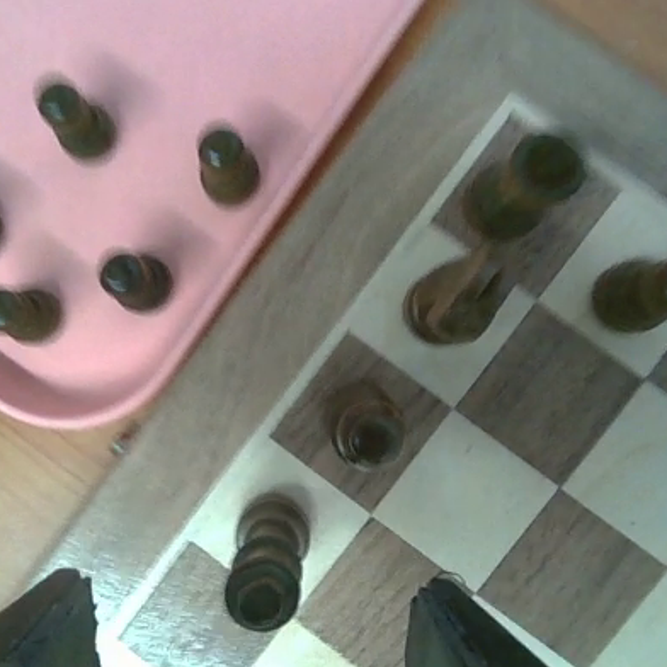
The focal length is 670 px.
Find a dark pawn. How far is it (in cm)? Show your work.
Location: (637, 293)
Edge pixels: (653, 260), (656, 325)
Size in pixels = sqrt((656 - 653)^2 + (325 - 260)^2) = 65 px
Actual size: about 1.3 cm
Depth = focal length * actual size / size in pixels = 670 * 1.3 / 65 = 13.4 cm
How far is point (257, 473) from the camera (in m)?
0.156
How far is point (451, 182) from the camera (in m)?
0.151
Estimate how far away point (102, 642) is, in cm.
16.0
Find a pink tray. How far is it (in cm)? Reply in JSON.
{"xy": [271, 53], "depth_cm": 17.5}
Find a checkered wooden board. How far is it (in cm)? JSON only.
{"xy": [599, 475], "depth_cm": 14.9}
